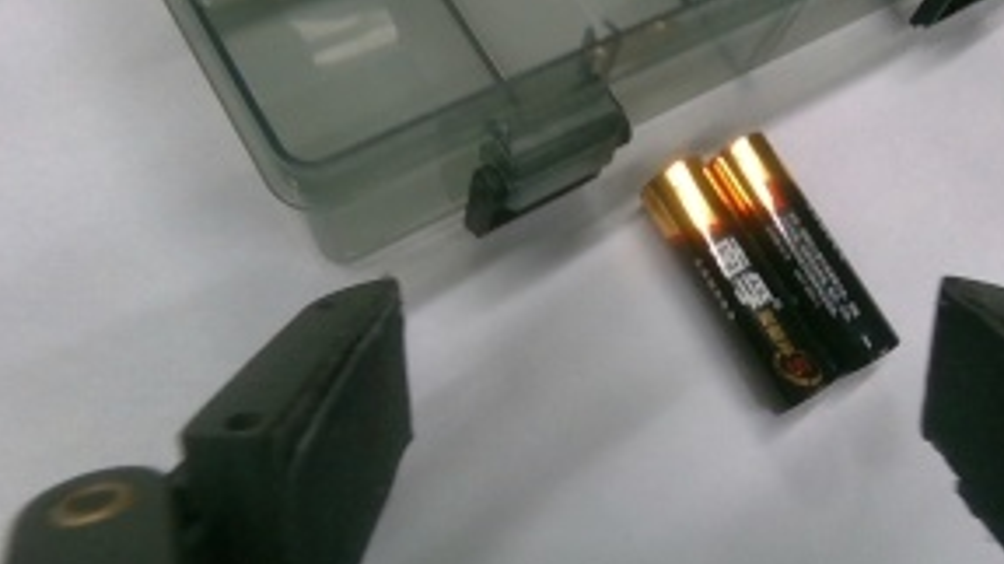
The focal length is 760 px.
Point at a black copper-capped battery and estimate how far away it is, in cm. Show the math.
Location: (781, 229)
Edges: (728, 150), (871, 361)
Apparent size = sqrt((871 - 728)**2 + (361 - 150)**2) = 255 px
Actual size ~ 4.8 cm
Depth = focal length * actual size / apparent size = 760 * 4.8 / 255 = 14.3 cm
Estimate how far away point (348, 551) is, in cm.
7.5
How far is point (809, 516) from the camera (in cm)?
13.9
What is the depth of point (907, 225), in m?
0.165
